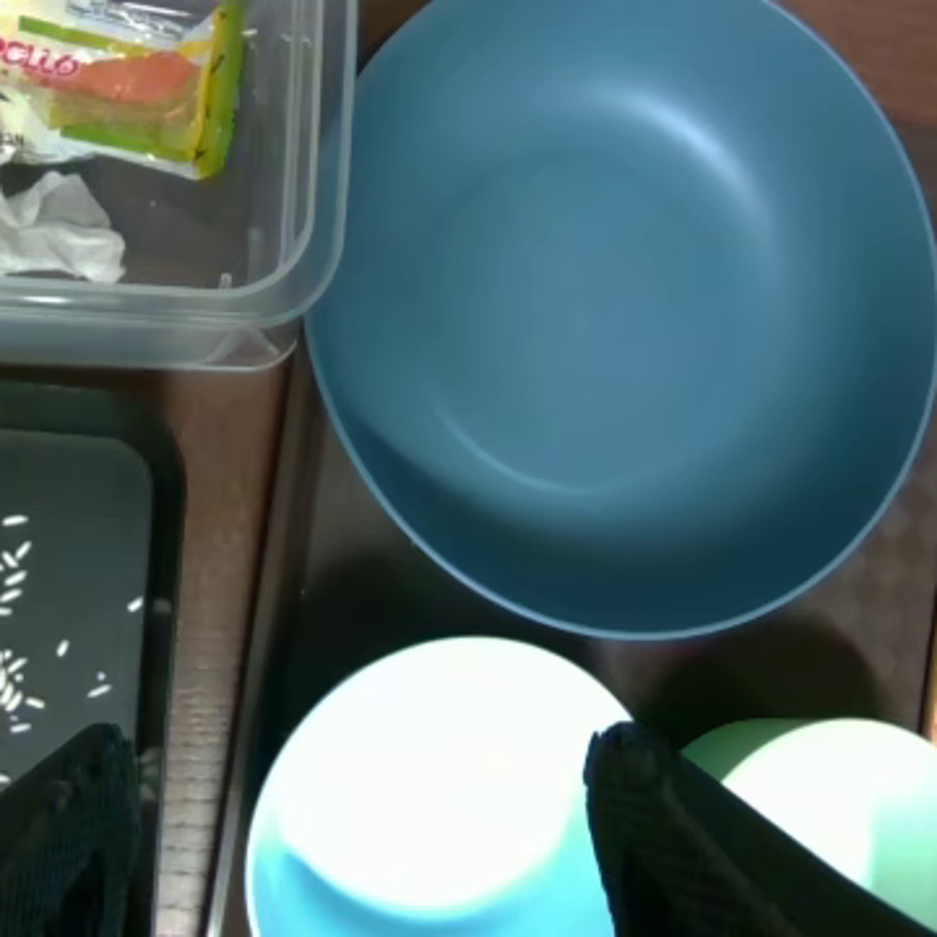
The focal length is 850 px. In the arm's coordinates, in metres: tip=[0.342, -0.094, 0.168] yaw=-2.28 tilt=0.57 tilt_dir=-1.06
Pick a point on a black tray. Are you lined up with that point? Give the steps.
Black tray: at (360, 597)
Spot straight below the gripper: (234, 615)
Offset right in the picture: about 0.040 m
Offset up in the picture: about 0.005 m
Picture right, in the arm's axes = (cos(yaw), sin(yaw)) = (cos(-2.28), sin(-2.28)) = (-0.651, -0.759)
Picture up, in the arm's axes = (-sin(yaw), cos(yaw)) = (0.759, -0.651)
Move = offset right * picture right + offset up * picture up = 0.040 * (-0.651, -0.759) + 0.005 * (0.759, -0.651) = (-0.022, -0.034) m
New position = tip + move = (0.342, -0.094) + (-0.022, -0.034) = (0.320, -0.128) m
Distance to move = sqrt((-0.022)^2 + (-0.034)^2) = 0.040 m
Lined up (within 0.02 m)? 0.040 >= 0.02, so no
